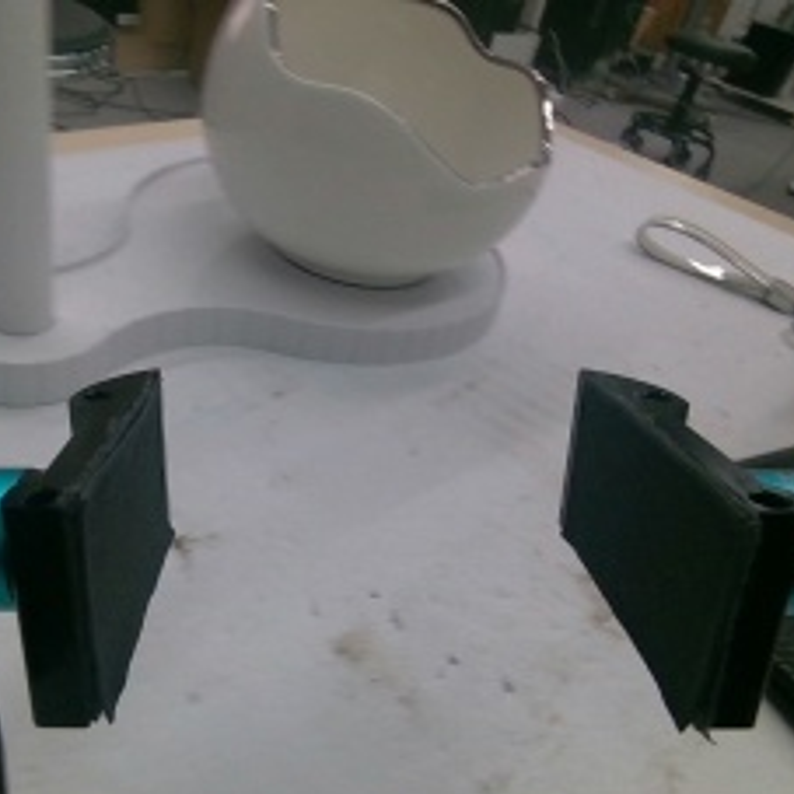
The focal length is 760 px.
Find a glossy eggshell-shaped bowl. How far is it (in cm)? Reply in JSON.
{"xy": [376, 131], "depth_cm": 23.6}
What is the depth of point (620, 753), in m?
0.17
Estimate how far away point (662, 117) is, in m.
3.00
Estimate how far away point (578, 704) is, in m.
0.18
